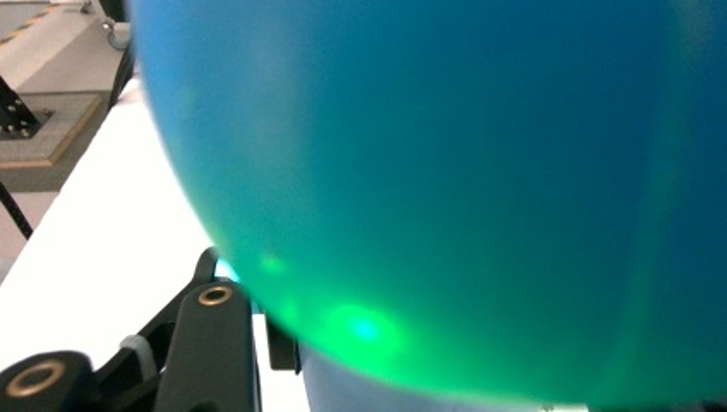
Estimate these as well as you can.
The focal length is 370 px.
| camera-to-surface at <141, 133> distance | 10.6 inches |
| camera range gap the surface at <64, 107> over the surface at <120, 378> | 52.8 inches |
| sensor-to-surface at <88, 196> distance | 8.9 inches |
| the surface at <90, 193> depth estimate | 8.9 inches |
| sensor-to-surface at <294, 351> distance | 3.4 inches |
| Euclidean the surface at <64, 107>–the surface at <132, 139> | 60.3 inches |
